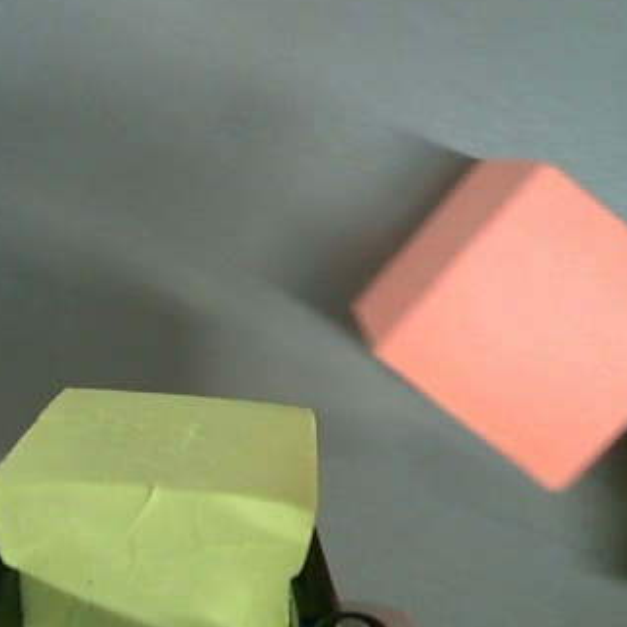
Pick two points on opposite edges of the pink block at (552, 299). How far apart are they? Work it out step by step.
Real span ≈ 6.0 cm
Edges: (459, 417), (616, 220)
Span in pixels = √((616 − 459)² + (417 − 220)²) = 252 px
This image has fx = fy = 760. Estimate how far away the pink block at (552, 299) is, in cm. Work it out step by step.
Distance = focal length × real span ÷ span in pixels = 760 × 6.0 ÷ 252 = 18.1 cm
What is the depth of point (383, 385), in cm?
25.1
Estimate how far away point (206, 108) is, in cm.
24.1
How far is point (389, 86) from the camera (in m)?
0.234
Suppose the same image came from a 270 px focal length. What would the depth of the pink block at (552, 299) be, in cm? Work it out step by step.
Distance = focal length × real span ÷ span in pixels = 270 × 6.0 ÷ 252 = 6.4 cm
